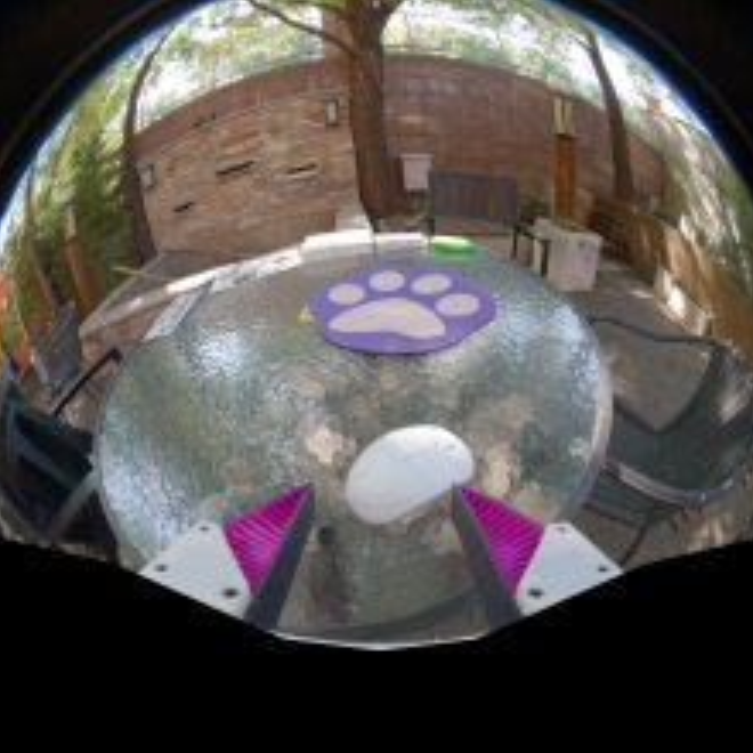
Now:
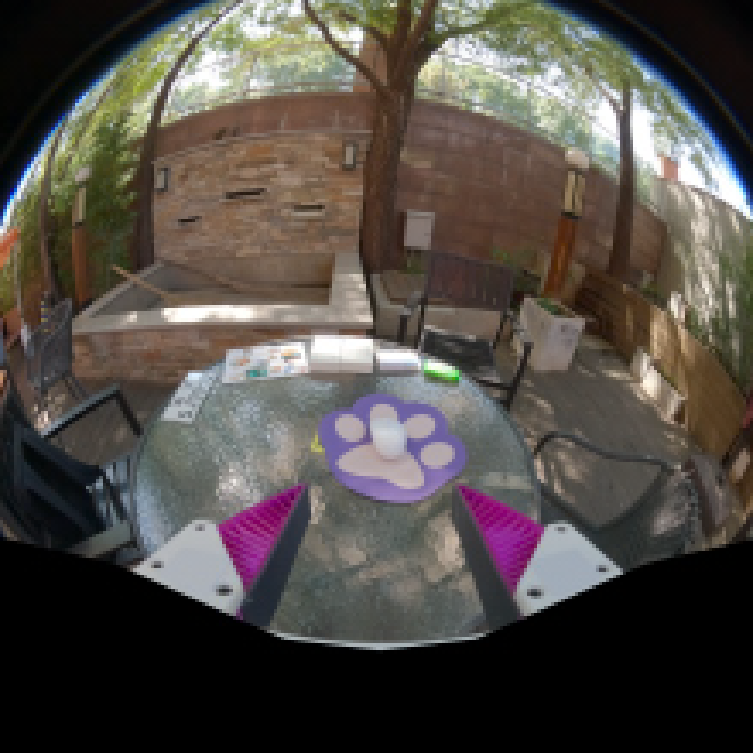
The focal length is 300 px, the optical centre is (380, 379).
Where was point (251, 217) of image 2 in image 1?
[245, 189]
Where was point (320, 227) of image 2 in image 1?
[316, 185]
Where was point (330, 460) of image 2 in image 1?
[322, 323]
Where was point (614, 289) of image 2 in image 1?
[624, 210]
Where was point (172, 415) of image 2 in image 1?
[154, 334]
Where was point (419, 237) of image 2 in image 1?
[419, 179]
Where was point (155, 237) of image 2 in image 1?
[153, 232]
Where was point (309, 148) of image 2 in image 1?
[290, 114]
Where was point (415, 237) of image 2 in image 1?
[416, 179]
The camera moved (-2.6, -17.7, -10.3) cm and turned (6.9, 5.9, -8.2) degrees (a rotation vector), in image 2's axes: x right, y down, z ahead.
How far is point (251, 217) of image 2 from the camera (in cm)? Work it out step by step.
Match in image 1: (245, 189)
Lens distortion: too large to triangulate
Depth by eye ≈ 267.9 cm
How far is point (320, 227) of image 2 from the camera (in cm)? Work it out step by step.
Match in image 1: (316, 185)
Lens distortion: too large to triangulate
Depth by eye ≈ 286.7 cm
